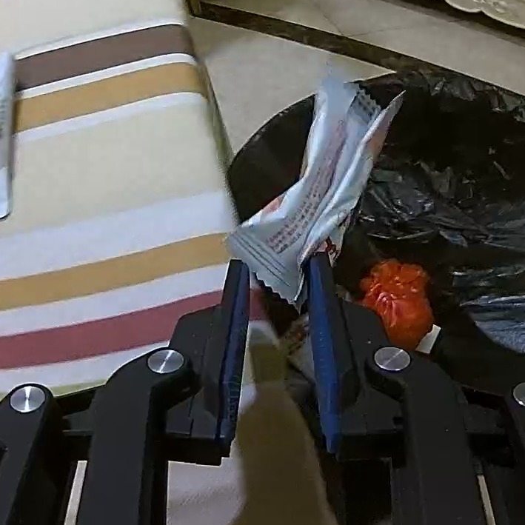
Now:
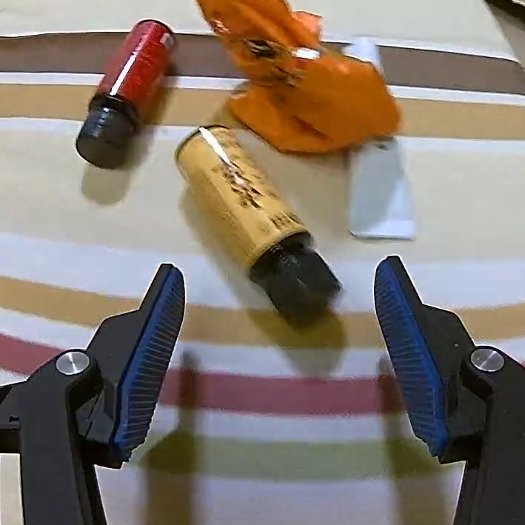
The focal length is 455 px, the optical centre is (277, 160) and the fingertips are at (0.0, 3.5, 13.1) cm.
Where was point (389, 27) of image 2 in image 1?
[51, 34]
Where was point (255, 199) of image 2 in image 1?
out of view
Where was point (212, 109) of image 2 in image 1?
out of view
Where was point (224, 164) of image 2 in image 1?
out of view
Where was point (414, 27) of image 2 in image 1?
[75, 27]
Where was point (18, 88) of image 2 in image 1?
out of view
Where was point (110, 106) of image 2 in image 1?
out of view
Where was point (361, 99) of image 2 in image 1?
out of view
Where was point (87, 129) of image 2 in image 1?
out of view
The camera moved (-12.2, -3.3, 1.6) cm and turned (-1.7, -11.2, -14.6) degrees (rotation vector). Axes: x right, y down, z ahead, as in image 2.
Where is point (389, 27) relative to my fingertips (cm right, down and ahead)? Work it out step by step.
Same point in image 1: (51, 34)
Lens distortion: too large to triangulate
Depth ≈ 23.8 cm
Right of the camera ≈ 6.1 cm
Down from the camera ≈ -7.4 cm
From the fingertips = (right, down, depth) - fingertips = (6.1, -7.4, 23.8) - (0.0, 3.5, 13.1) = (6.1, -10.9, 10.7) cm
Between the fingers? no
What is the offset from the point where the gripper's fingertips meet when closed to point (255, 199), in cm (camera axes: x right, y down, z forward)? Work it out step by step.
Same point in image 1: out of view, so can't triangulate
Depth ≈ 13.6 cm
Right of the camera = (x - centre x) × depth / focal length = (255 - 277) × 13.6 / 455 = -0.7 cm
Down from the camera = (y - centre y) × depth / focal length = (199 - 160) × 13.6 / 455 = 1.2 cm
From the fingertips = (right, down, depth) - fingertips = (-0.7, 1.2, 13.6) - (0.0, 3.5, 13.1) = (-0.7, -2.3, 0.5) cm
Between the fingers? no
